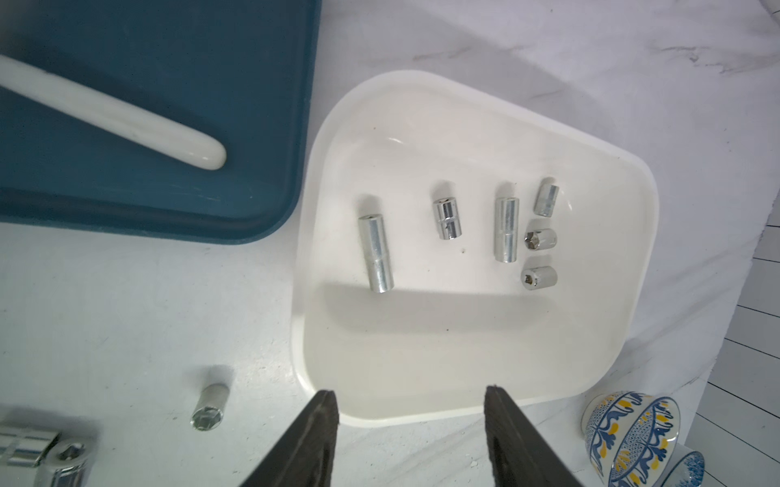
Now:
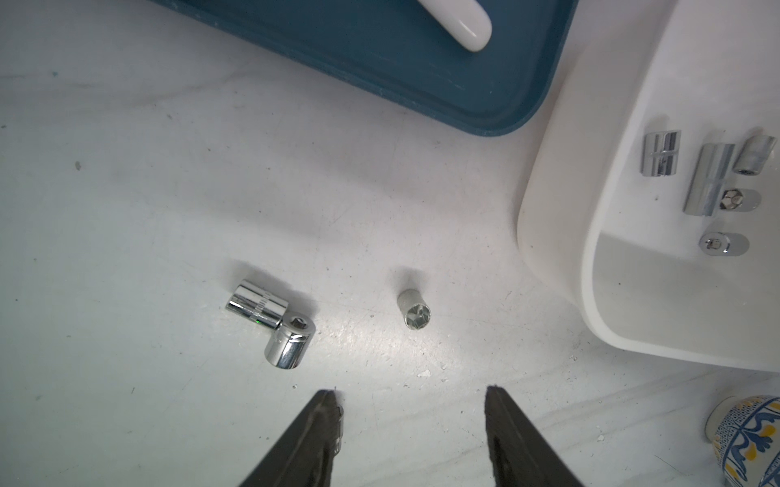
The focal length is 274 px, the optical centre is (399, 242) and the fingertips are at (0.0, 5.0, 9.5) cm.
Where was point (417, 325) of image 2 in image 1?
[209, 426]
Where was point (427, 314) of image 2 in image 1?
[219, 412]
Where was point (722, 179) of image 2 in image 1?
[514, 230]
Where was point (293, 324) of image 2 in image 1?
[59, 457]
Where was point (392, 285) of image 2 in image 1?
[192, 385]
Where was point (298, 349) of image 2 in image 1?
[74, 480]
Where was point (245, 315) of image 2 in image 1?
out of view
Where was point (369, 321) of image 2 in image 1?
[171, 424]
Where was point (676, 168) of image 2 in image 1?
[460, 230]
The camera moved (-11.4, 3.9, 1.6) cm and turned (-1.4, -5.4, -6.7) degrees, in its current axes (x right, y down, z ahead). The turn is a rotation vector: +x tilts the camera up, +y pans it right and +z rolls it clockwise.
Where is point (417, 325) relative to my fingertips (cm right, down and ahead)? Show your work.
Same point in image 1: (209, 426)
Lens distortion: small
Corrected for the turn = (209, 426) rotated by (1.4, 5.4, 6.7) degrees = (229, 386)
Parallax in x = 229 - 417 = -188 px
Pixels from centre = 229 - 399 = -170 px
Depth = (focal length · move right - pixels from centre · move ahead) / parallax = (274 · (-11.4) - (-170) · 1.6) / (-188) = (-3123.6 - (-272)) / (-188) = -2851.6 / (-188) = 15.2 cm
Right of the camera ≈ 1.0 cm
Down from the camera ≈ 4.3 cm
From the fingertips = (right, down, depth) - fingertips = (1.0, 4.3, 15.2) - (0.0, 5.0, 9.5) = (1.0, -0.7, 5.7) cm
Would the fingertips close on that exact spot? no
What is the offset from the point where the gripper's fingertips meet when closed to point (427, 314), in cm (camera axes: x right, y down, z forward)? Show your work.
Same point in image 1: (219, 412)
Lens distortion: small
Corrected for the turn = (219, 412) rotated by (1.4, 5.4, 6.7) degrees = (239, 375)
Parallax in x = 239 - 427 = -188 px
Pixels from centre = 239 - 399 = -160 px
Depth = (focal length · move right - pixels from centre · move ahead) / parallax = (274 · (-11.4) - (-160) · 1.6) / (-188) = (-3123.6 - (-256)) / (-188) = -2867.6 / (-188) = 15.3 cm
Right of the camera ≈ 1.5 cm
Down from the camera ≈ 3.7 cm
From the fingertips = (right, down, depth) - fingertips = (1.5, 3.7, 15.3) - (0.0, 5.0, 9.5) = (1.5, -1.3, 5.8) cm
Would the fingertips close on that exact spot? no
